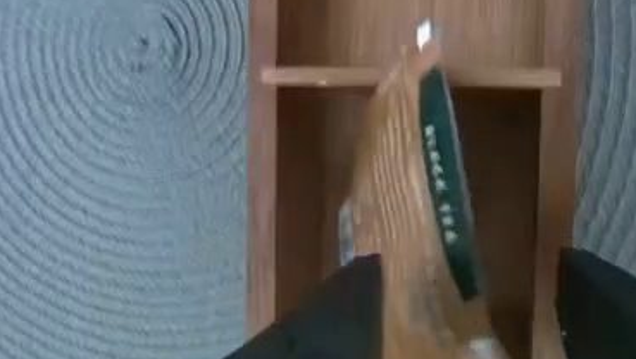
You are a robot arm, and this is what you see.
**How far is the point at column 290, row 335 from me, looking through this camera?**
roughly 73 millimetres

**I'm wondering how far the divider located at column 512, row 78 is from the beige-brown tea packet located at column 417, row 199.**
roughly 36 millimetres

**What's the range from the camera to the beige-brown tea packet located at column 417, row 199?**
roughly 107 millimetres

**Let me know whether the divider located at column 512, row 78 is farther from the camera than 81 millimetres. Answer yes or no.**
yes

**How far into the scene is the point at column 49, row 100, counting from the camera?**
roughly 225 millimetres

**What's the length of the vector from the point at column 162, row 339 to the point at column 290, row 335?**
roughly 155 millimetres

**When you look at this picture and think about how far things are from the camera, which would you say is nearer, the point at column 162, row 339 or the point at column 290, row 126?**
the point at column 290, row 126

